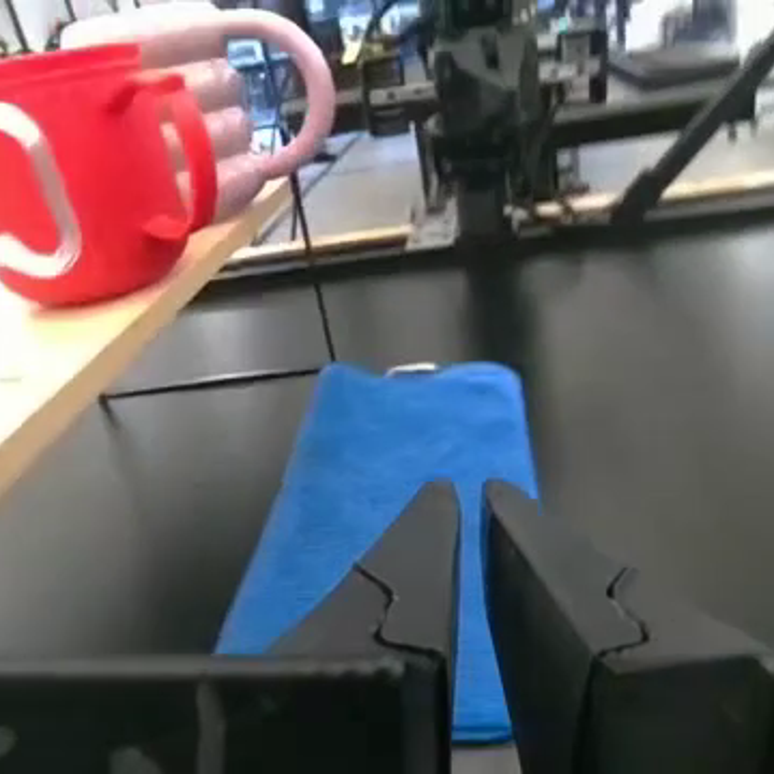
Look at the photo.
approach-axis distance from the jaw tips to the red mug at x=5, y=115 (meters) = 0.092
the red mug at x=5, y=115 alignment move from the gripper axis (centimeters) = 11.2 to the left / 6.2 up
